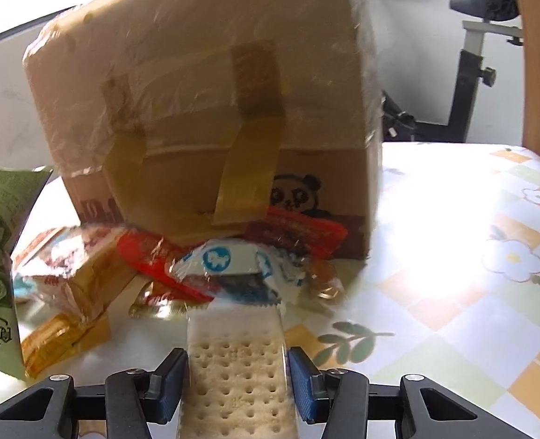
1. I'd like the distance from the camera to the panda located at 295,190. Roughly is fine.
approx. 24cm
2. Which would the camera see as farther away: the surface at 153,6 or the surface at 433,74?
the surface at 433,74
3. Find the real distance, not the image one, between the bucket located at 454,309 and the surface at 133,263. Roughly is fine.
not found
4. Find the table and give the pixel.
487,321
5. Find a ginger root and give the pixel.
not in the image
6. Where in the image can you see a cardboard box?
207,100
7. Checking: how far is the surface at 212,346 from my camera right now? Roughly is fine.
approx. 12cm
